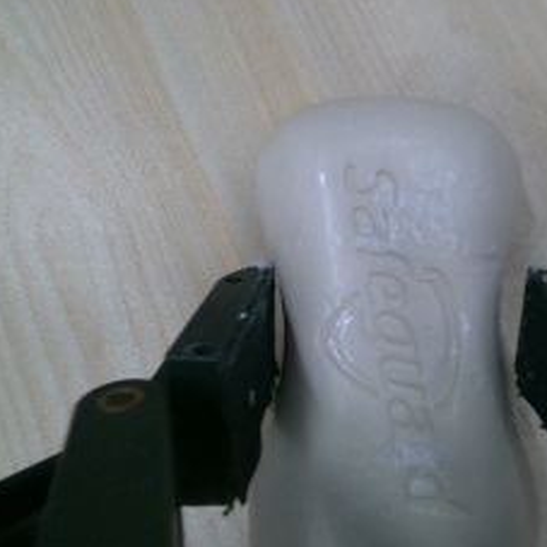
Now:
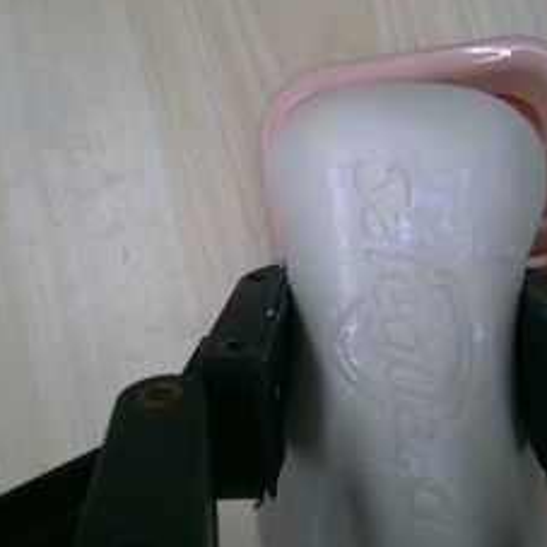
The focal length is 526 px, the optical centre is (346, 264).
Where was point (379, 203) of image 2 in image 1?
moved
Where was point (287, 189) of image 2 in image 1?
moved
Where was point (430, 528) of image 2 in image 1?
moved
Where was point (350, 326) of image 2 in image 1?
moved
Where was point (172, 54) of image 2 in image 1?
out of view
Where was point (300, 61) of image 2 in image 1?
out of view
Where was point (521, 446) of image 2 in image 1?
on the gripper
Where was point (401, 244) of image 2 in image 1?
moved
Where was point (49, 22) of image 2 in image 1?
out of view
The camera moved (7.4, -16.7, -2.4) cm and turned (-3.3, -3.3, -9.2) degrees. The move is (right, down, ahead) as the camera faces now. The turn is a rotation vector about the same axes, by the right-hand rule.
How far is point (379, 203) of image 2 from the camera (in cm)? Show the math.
Same point in image 1: it moved, so can't triangulate
Depth by eye: about 7.2 cm
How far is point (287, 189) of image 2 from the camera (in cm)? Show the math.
Same point in image 1: it moved, so can't triangulate
Depth by eye: about 8.0 cm
